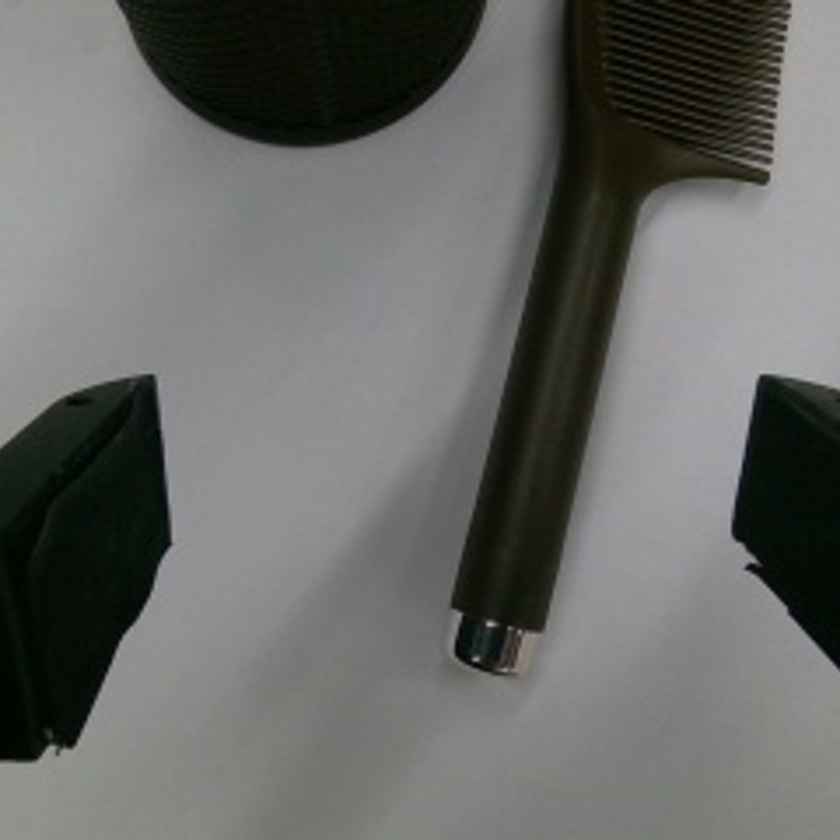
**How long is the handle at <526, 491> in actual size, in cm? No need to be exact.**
I'd guess 10 cm.

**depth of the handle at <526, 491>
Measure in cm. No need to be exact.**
Somewhere near 15 cm.

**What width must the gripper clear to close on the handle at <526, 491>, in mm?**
My estimate is 17 mm.

